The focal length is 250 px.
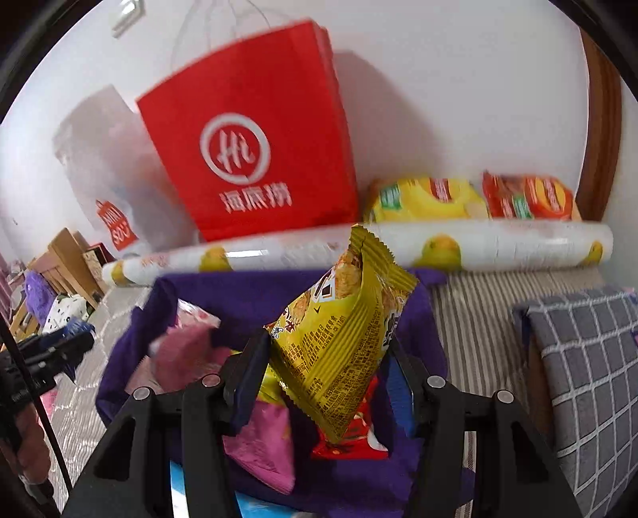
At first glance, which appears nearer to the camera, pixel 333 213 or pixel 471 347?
pixel 471 347

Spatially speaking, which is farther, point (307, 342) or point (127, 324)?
point (127, 324)

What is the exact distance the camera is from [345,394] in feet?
0.294

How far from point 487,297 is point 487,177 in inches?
7.99

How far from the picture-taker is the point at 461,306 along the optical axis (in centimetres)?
22.3

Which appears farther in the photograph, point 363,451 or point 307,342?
point 363,451

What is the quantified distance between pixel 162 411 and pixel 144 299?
370mm

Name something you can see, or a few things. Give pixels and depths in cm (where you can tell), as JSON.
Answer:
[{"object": "purple cloth", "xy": [247, 295], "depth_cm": 26.5}, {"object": "yellow snack packet", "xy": [339, 339], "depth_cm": 8.7}, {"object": "grey checked cushion", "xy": [590, 367]}]

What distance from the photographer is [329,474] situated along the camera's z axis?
0.133 m

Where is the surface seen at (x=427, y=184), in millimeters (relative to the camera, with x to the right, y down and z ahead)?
(136, -113, 289)

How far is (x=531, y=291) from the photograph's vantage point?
20.7cm

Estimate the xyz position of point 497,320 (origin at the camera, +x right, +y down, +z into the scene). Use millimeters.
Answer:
(175, 50, 201)

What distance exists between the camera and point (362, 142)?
1.041 feet

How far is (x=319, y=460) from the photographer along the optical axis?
0.142 metres

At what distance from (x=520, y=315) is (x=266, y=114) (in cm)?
31.0

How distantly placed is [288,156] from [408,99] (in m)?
0.193

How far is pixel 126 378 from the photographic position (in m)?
0.194

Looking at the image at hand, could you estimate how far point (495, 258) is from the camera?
210mm
